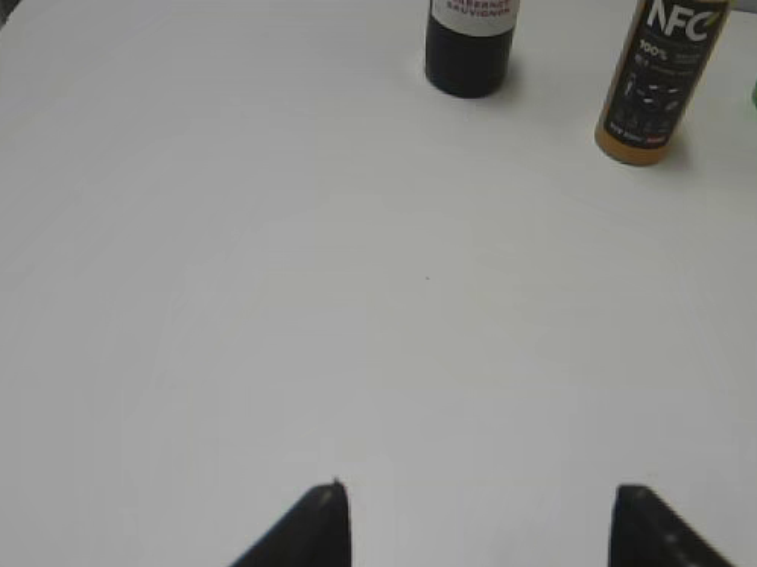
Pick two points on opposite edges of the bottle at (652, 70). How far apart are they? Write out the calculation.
True size: about 5.0 cm
Endpoints: (620, 56), (694, 89)
Apparent size = sqrt((694 - 620)^2 + (89 - 56)^2) = 81 px
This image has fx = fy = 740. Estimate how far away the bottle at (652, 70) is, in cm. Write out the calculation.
Depth = focal length * true size / apparent size = 740 * 5.0 / 81 = 45.7 cm
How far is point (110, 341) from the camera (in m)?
0.393
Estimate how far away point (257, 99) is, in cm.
52.5
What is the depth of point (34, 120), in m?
0.491
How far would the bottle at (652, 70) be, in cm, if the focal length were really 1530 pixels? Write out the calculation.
Depth = focal length * true size / apparent size = 1530 * 5.0 / 81 = 94.4 cm
